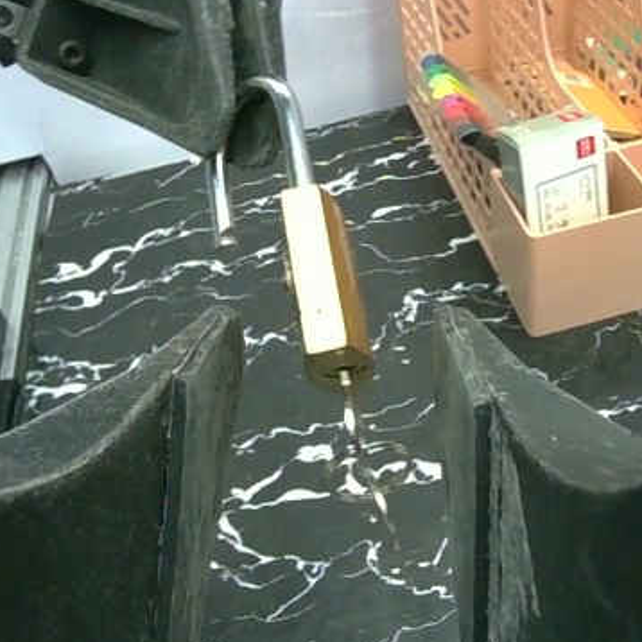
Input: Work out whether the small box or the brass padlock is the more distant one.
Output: small box
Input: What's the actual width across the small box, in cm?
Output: 6.1
